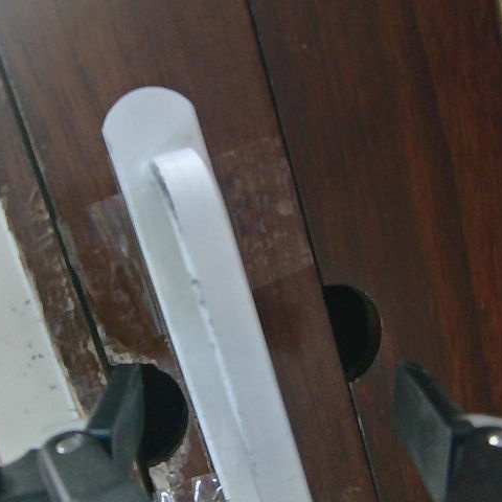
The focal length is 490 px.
how should the end effector move to reach the white handle, relative to itself
Write numbers in words. left four centimetres, then up eight centimetres, then forward one centimetre
